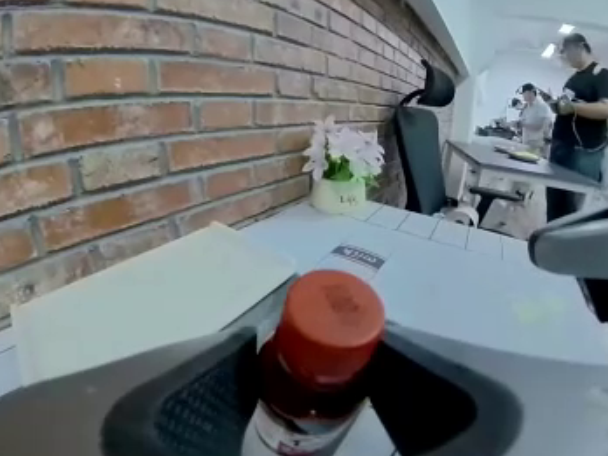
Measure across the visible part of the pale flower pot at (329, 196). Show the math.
Physical size: about 11.7 cm
Edges: (311, 198), (363, 195)
Size in pixels = sqrt((363 - 311)^2 + (198 - 195)^2) = 52 px
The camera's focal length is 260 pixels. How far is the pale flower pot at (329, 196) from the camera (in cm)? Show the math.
Depth = focal length * physical size / size in pixels = 260 * 11.7 / 52 = 58.5 cm
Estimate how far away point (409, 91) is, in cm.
116.7
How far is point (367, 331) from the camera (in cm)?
6.8
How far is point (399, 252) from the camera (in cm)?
43.5
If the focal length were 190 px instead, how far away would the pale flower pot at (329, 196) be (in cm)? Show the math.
Depth = focal length * physical size / size in pixels = 190 * 11.7 / 52 = 42.8 cm
